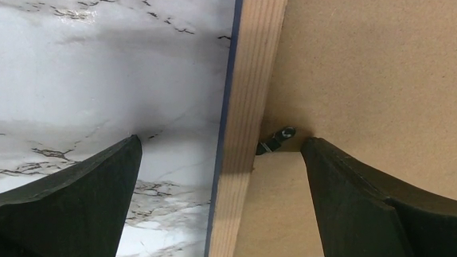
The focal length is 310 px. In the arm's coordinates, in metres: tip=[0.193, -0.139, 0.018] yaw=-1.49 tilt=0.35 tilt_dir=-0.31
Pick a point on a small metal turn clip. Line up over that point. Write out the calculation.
Small metal turn clip: pixel (276, 138)
Going straight down, the gripper lands at: (225, 145)
Gap right in the image ~ 0.025 m
Gap up in the image ~ 0.001 m
Image right, in the arm's axes = (cos(yaw), sin(yaw)) = (cos(-1.49), sin(-1.49)) = (0.081, -0.997)
Image up, in the arm's axes = (-sin(yaw), cos(yaw)) = (0.997, 0.081)
Move = gap right * image right + gap up * image up = 0.025 * (0.081, -0.997) + 0.001 * (0.997, 0.081) = (0.003, -0.025) m
New position = tip + move = (0.193, -0.139) + (0.003, -0.025) = (0.196, -0.164) m
Distance to move = sqrt(0.003**2 + (-0.025)**2) = 0.025 m
Lined up before the move (within 0.02 m)? 0.025 >= 0.02, so no
